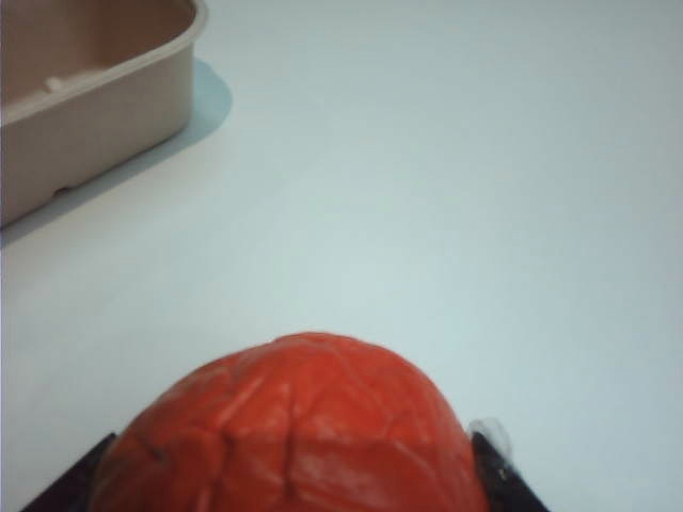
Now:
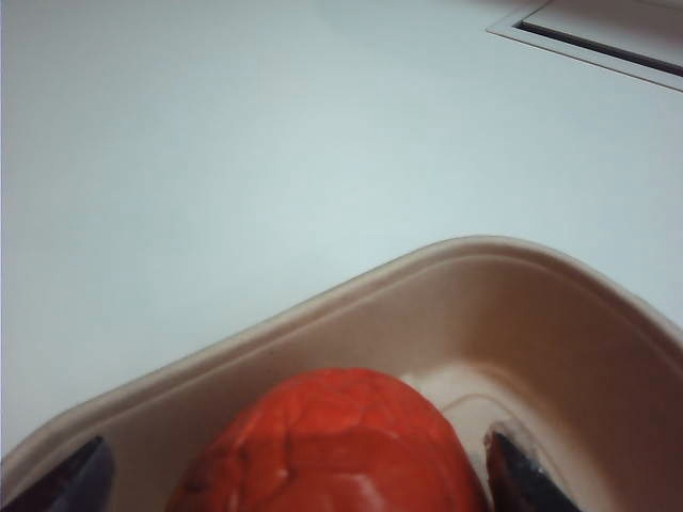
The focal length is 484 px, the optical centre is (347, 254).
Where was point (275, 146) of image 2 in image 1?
out of view
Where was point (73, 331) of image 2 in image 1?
out of view
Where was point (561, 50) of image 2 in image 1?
out of view
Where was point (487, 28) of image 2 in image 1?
out of view
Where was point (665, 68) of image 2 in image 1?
out of view
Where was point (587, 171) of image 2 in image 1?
out of view
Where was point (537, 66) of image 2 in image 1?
out of view
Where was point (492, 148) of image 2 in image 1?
out of view
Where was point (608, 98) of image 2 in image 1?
out of view
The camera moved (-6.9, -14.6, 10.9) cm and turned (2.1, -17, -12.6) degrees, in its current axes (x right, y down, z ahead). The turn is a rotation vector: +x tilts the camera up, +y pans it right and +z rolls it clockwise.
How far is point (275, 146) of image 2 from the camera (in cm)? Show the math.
Match in image 1: out of view, so can't triangulate
Estimated depth ≈ 28.8 cm
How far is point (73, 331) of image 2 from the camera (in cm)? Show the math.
Match in image 1: out of view, so can't triangulate
Estimated depth ≈ 21.0 cm
